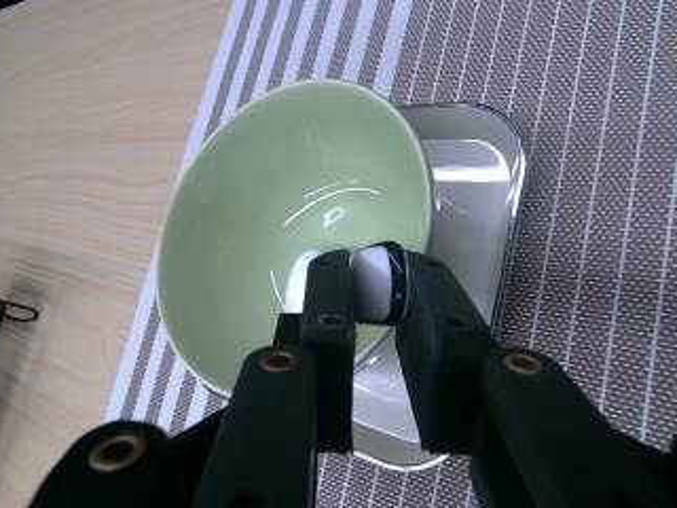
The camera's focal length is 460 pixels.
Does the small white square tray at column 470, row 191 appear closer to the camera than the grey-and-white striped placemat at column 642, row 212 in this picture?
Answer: No
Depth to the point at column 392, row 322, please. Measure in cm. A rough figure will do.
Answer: Approximately 11 centimeters
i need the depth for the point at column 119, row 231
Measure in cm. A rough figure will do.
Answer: Approximately 33 centimeters
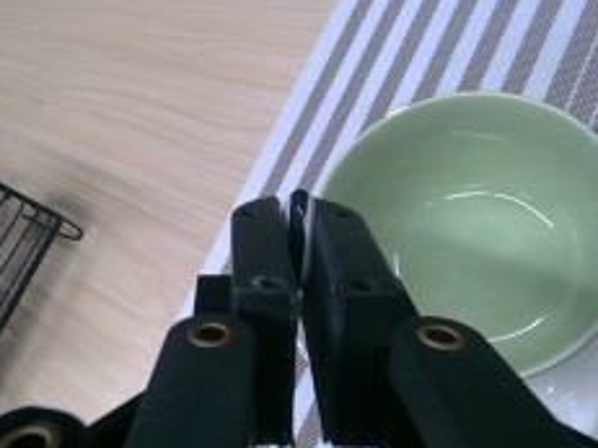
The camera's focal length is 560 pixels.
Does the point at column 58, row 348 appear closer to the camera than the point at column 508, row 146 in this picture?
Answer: No
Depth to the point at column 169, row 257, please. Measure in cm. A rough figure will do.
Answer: Approximately 37 centimeters
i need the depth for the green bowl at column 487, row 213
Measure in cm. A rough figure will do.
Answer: Approximately 28 centimeters
